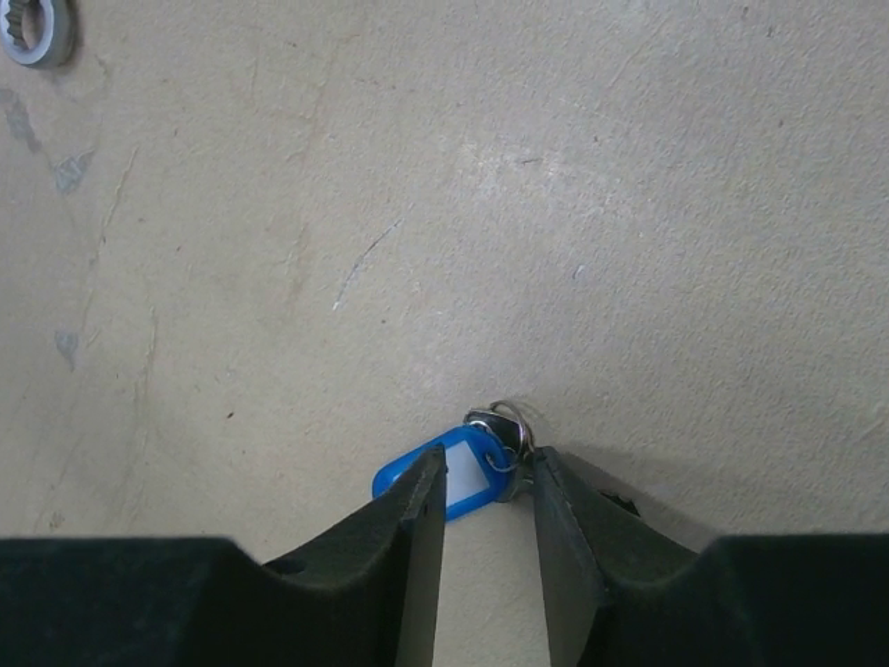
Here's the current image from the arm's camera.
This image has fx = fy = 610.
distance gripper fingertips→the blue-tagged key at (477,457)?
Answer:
roughly 1.1 centimetres
